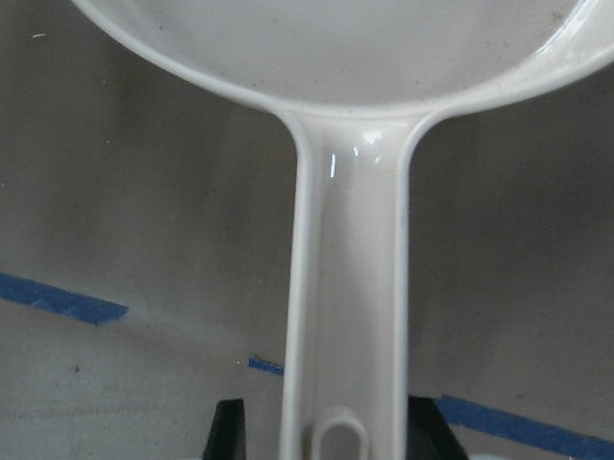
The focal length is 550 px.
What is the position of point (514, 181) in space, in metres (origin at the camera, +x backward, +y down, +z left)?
(-0.211, -0.019, -0.079)

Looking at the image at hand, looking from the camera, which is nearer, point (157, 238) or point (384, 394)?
point (384, 394)

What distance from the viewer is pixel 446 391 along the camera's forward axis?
21.2 centimetres

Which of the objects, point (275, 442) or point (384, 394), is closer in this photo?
point (384, 394)

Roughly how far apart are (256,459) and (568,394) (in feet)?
0.401

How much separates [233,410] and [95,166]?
11.6 cm

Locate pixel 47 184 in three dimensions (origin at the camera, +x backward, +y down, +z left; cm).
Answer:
(-21.0, -1.8, 10.2)

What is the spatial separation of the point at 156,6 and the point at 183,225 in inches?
3.36

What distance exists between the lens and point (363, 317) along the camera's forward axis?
14.1 centimetres

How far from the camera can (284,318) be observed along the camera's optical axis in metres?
0.211

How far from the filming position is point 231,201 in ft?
0.692

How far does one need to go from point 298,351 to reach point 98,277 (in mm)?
109

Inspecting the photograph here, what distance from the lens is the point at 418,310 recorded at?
0.694 feet

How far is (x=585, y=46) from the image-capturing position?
18.7 centimetres

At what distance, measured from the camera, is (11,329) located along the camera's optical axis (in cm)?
21.1

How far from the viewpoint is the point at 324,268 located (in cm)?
14.6

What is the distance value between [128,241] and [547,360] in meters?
0.168

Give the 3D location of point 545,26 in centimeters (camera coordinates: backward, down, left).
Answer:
(-20.8, -7.6, -8.9)

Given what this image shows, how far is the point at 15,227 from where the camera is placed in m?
0.210

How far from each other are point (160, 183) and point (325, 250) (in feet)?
0.304

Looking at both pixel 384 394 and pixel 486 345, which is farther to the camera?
pixel 486 345
